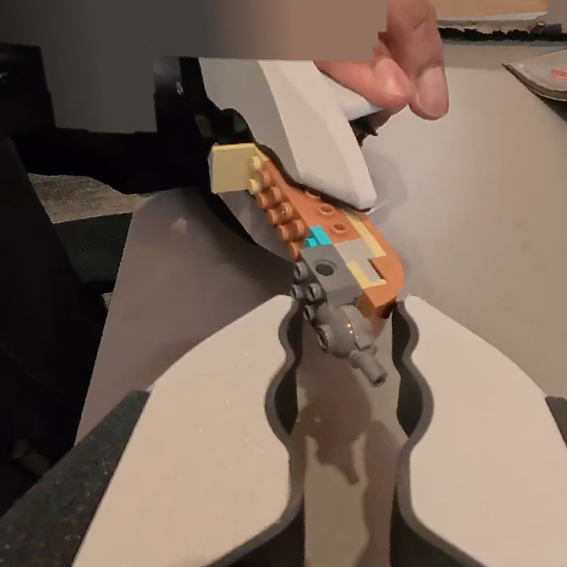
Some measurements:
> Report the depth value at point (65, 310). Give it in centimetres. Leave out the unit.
30
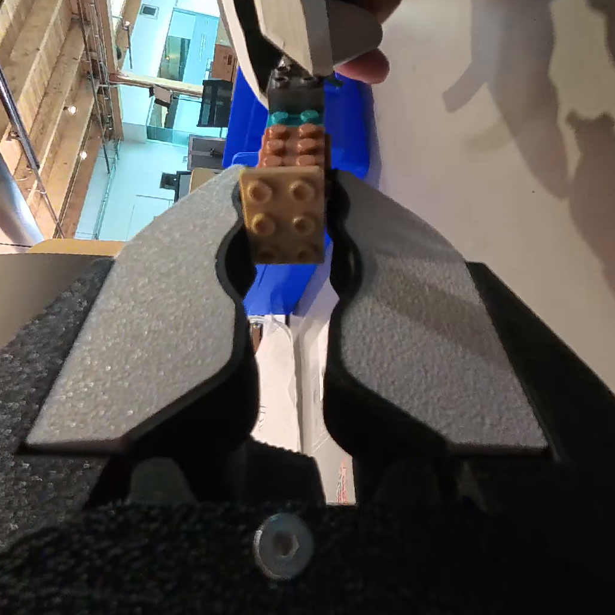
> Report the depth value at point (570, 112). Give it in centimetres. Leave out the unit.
16
